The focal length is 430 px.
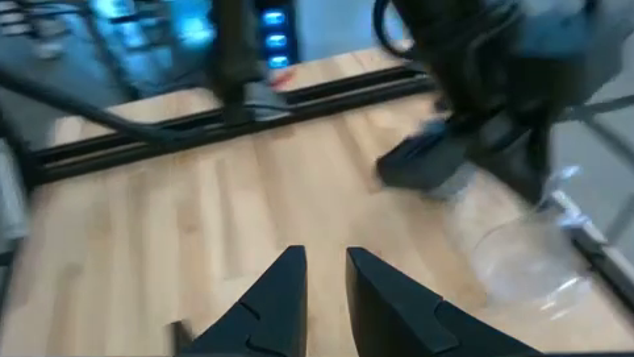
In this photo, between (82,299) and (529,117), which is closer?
(529,117)

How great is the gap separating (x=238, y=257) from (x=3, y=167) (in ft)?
1.302

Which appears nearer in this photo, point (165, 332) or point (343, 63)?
point (165, 332)

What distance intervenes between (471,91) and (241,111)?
1.679 ft

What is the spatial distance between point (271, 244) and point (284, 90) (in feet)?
1.099

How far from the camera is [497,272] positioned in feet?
1.742

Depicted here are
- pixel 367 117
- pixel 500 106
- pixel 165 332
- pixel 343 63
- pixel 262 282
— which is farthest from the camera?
pixel 343 63

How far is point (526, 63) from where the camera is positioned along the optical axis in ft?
0.799

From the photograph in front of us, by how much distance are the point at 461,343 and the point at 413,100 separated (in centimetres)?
75.8

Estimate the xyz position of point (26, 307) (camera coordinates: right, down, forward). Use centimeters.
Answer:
(-38.2, 17.0, 53.6)

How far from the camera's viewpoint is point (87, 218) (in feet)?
2.105

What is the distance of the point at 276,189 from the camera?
0.657 m

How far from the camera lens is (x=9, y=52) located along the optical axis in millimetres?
2773

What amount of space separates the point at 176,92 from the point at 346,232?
0.485 meters

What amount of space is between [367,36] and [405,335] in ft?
9.284

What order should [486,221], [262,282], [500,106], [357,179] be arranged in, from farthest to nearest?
[357,179] > [486,221] > [500,106] > [262,282]

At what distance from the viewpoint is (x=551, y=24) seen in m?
0.236

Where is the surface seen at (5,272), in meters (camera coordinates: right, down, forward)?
(-0.443, 0.133, 0.579)

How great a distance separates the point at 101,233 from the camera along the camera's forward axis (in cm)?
61.8

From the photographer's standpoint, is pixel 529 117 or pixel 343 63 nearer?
pixel 529 117

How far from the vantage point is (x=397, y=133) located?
0.726 m

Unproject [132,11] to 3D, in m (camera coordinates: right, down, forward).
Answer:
(-0.712, -0.642, 1.625)

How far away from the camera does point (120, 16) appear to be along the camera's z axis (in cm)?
162.9
